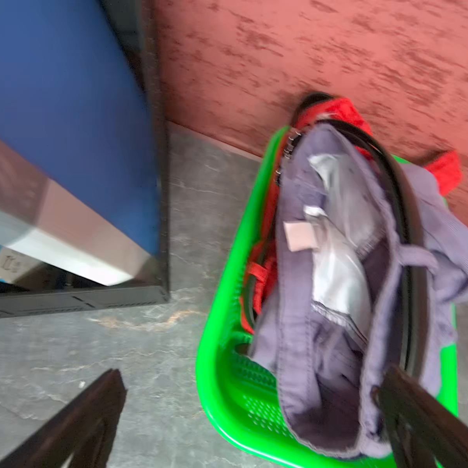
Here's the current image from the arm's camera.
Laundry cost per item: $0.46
1. Would lining up on the belt at (409, 238) mean heading right? Format: JSON
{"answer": true}
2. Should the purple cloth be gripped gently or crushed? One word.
Gently
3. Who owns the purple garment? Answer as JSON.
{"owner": null, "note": "can't tell from the photo"}
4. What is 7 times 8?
It's 56
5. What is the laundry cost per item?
$0.46 per item
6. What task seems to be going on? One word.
Tidying
7. How far ahead along the tool axis is the belt at (409, 238) from the TCP? Measure in cm. Format: JSON
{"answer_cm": 11.7}
